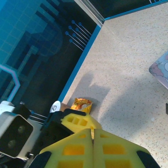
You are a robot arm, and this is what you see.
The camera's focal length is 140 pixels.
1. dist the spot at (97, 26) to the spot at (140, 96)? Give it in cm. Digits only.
58.4
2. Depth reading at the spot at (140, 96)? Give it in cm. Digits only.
39.1
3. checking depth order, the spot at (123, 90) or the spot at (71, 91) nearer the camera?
spot at (123, 90)
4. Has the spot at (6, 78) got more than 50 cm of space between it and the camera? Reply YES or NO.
YES.
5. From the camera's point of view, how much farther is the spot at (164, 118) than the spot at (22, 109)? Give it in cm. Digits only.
14.0
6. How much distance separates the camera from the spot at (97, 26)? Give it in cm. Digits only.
82.2
